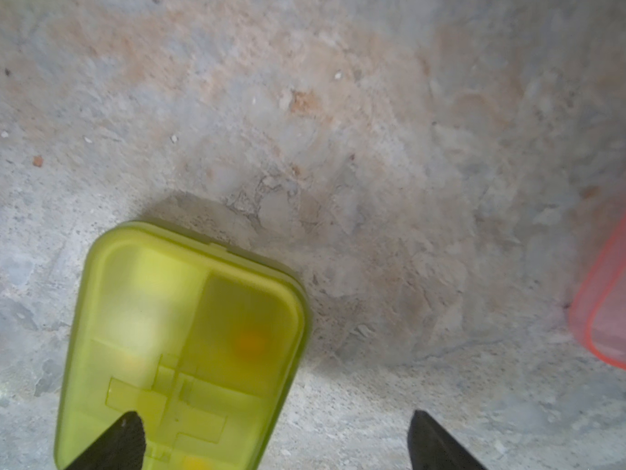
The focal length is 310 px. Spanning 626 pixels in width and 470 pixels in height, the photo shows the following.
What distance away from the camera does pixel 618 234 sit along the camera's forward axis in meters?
0.115

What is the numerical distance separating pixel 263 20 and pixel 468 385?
0.448ft

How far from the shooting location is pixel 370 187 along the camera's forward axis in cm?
10.4

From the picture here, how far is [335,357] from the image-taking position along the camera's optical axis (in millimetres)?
116

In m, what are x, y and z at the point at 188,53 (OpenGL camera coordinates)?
(-0.038, 0.051, -0.091)

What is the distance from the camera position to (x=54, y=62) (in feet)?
0.285

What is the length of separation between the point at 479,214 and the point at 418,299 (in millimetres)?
32

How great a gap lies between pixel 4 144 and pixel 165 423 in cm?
10.3

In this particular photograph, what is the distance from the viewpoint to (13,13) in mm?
83

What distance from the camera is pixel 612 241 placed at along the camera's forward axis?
0.115 m

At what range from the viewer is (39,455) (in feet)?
0.377

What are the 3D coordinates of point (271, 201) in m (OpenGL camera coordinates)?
(-0.014, 0.010, -0.102)

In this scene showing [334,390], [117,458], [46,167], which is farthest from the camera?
[334,390]

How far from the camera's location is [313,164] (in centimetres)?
10.1

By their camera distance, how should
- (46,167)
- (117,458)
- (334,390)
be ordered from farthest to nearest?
1. (334,390)
2. (46,167)
3. (117,458)

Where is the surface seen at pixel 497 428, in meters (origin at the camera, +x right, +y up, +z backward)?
(0.071, -0.071, -0.129)

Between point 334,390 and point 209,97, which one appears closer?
point 209,97

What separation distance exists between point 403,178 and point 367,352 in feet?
0.195

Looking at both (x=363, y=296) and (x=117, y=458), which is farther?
(x=363, y=296)

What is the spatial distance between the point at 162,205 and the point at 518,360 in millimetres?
138

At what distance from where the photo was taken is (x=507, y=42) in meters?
0.099

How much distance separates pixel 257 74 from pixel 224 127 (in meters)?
0.018

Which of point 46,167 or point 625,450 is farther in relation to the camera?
point 625,450
